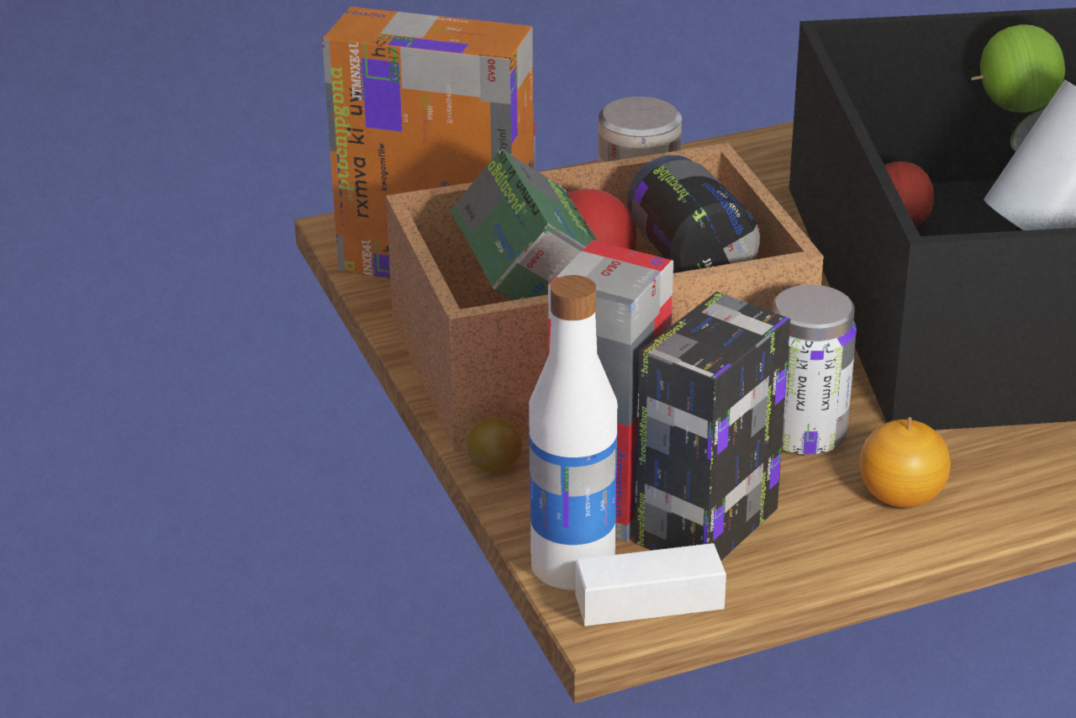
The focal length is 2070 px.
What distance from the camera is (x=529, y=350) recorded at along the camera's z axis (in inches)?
61.67

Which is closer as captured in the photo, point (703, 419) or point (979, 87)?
point (703, 419)

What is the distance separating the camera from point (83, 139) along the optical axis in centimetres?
393.9

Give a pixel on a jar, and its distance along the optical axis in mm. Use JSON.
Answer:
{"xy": [817, 367], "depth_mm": 1535}

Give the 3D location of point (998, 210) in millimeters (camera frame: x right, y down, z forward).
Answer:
(369, -119, 1660)

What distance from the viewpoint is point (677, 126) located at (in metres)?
1.823

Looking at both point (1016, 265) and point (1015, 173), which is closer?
point (1016, 265)

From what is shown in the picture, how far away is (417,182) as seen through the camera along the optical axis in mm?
1752

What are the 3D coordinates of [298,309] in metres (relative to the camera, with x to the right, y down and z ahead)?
(-0.396, -0.081, 3.416)

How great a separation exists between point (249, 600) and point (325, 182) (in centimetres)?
118.7

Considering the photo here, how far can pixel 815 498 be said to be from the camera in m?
1.542

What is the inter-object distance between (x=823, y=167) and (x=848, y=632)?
42.77 inches

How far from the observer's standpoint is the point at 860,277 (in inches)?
66.17

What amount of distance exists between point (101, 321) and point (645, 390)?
6.969 feet

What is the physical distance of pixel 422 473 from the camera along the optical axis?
3.032m

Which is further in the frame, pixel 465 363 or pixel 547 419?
pixel 465 363

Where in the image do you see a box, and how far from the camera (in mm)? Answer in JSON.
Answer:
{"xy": [520, 227], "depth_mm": 1571}

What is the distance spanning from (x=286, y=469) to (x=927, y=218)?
1395 millimetres

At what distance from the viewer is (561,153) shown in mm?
3873
